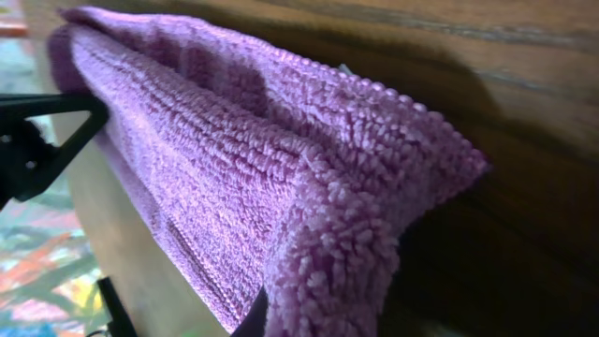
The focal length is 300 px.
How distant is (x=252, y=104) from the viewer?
0.10 meters

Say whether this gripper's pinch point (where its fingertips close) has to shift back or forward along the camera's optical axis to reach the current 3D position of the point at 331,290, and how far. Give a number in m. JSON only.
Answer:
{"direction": "back", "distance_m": 0.038}

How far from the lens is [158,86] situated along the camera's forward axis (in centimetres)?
12.0

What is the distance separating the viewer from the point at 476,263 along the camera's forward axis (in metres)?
0.06

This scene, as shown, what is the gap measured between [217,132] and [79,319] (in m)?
1.53

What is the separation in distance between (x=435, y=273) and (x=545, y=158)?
0.04 meters

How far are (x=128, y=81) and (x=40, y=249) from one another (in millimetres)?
1299

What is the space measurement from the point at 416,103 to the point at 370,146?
1.3 cm

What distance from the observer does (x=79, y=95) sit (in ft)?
0.72

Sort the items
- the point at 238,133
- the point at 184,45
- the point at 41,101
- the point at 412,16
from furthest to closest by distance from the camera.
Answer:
the point at 41,101
the point at 184,45
the point at 238,133
the point at 412,16

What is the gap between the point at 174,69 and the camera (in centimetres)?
14.0

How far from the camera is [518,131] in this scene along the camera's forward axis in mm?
50

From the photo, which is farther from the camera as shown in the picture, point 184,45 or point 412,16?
point 184,45

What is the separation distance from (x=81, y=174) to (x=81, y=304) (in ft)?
3.25

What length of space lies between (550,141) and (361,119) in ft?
0.11

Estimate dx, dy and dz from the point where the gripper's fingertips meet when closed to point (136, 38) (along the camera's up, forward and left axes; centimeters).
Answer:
(10.3, 6.6, 8.5)

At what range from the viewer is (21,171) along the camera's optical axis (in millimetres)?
204

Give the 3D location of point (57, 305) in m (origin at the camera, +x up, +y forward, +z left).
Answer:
(-0.530, 1.151, 0.916)

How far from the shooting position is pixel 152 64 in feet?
0.45

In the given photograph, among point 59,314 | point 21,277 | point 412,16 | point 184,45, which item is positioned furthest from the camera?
point 59,314

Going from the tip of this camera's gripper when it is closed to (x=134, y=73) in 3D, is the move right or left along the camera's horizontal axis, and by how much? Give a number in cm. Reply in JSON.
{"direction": "left", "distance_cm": 7.2}

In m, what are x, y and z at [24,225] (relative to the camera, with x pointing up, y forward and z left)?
(-0.197, 1.022, 0.924)

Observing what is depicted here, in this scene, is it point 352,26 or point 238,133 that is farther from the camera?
point 238,133

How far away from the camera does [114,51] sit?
155mm

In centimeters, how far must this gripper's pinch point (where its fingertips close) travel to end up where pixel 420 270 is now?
3.9

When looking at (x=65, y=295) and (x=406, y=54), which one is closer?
(x=406, y=54)

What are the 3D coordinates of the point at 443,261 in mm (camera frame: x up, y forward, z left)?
(-21, 67, -33)
